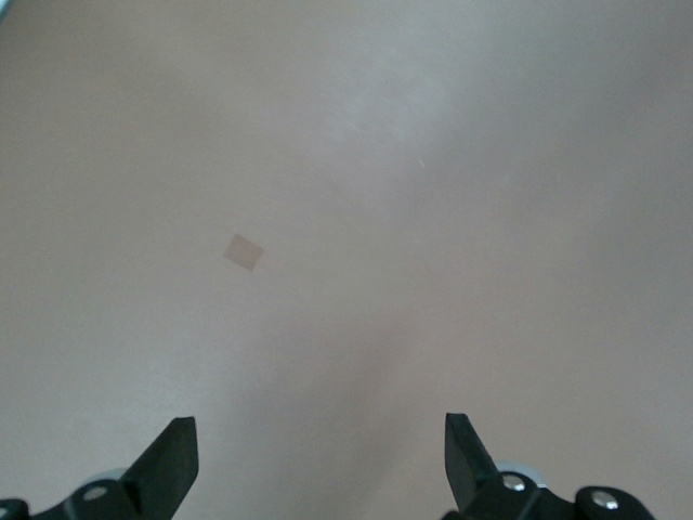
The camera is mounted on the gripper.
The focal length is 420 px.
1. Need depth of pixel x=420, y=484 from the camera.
approx. 0.397 m
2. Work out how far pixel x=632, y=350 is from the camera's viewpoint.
approx. 0.393 m
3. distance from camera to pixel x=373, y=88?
approx. 0.372 m
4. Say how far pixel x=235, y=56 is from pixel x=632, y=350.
approx. 0.454 m
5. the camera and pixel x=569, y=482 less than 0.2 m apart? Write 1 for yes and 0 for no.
0
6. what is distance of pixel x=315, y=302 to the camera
approx. 0.384 m
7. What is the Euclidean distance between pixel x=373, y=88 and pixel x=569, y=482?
approx. 0.414 m
